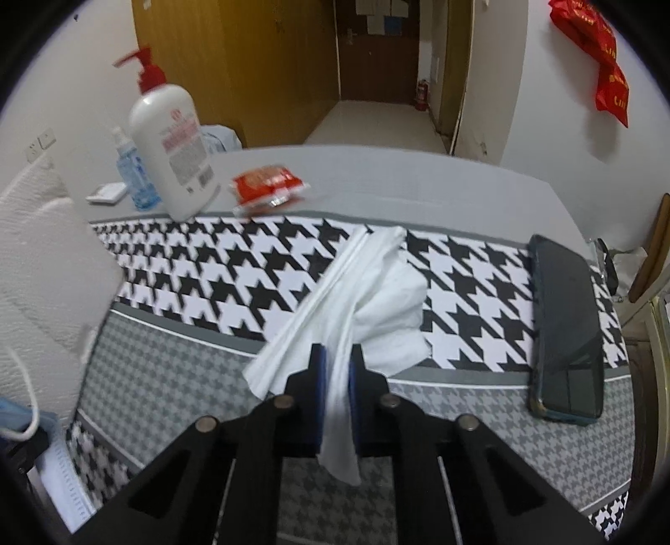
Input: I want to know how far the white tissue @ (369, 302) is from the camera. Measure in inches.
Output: 5.0 in
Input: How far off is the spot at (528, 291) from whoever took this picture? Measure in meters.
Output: 0.163 m
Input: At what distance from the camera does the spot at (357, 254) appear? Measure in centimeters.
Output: 14.9 cm
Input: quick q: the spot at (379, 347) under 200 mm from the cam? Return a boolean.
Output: true
